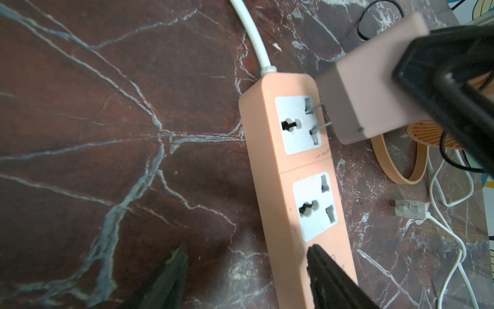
From the jaws, how far left or right is the power strip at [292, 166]? -> right by 2.8 cm
What is the projected distance from the fingertips to the power strip along the approach direction? -> about 2.8 cm
